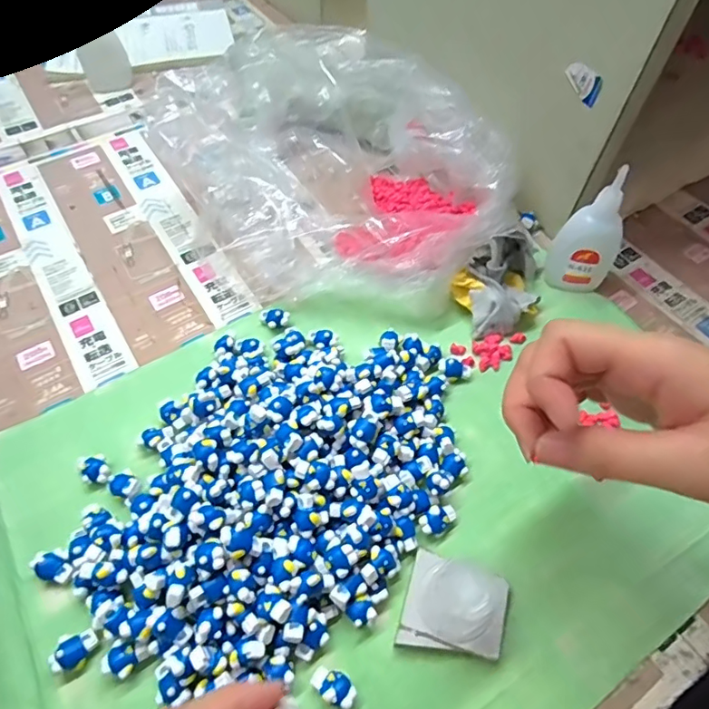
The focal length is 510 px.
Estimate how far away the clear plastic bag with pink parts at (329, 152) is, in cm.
39.7
